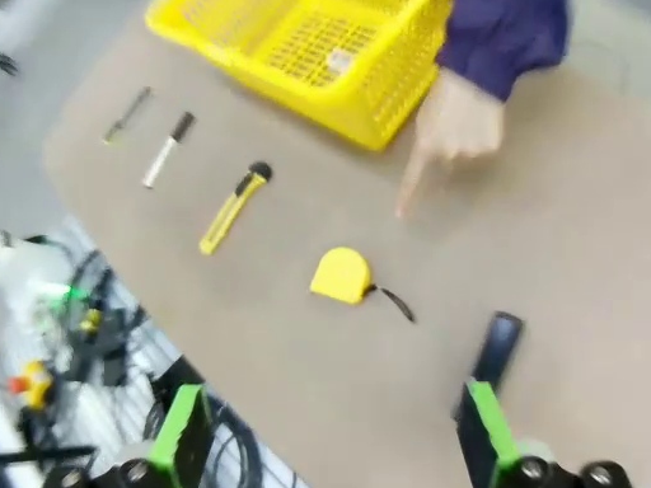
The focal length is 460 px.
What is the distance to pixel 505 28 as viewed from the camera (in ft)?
1.14

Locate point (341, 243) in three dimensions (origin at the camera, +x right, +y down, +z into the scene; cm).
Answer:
(1.9, -0.1, 54.2)

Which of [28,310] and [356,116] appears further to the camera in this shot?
[28,310]

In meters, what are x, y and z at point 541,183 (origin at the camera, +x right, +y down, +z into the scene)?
(0.239, -0.068, 0.472)

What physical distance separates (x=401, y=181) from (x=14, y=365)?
1011 millimetres

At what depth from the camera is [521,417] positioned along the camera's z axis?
41.4 cm

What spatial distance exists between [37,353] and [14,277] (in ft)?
0.71

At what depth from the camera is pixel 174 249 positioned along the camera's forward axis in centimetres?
63.5

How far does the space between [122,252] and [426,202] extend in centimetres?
46.5

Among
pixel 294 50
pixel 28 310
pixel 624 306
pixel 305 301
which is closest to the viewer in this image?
pixel 624 306

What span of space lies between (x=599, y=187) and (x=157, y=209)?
0.60 metres

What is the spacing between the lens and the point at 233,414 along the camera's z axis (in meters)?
0.68

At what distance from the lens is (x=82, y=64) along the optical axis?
2.56m

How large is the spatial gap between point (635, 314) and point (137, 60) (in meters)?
0.92

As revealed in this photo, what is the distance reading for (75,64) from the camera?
8.510 ft

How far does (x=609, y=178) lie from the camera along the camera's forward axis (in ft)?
1.45

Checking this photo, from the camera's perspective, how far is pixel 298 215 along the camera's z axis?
0.57 meters

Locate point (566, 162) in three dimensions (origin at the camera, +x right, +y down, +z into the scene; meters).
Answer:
(0.271, -0.093, 0.466)

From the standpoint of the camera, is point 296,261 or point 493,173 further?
point 296,261

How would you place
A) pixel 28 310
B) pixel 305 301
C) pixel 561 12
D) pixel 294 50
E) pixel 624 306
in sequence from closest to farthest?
pixel 561 12 → pixel 624 306 → pixel 305 301 → pixel 294 50 → pixel 28 310

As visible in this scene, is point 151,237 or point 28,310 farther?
point 28,310

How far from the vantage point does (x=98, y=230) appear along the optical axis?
0.71m

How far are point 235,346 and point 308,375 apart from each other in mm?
105
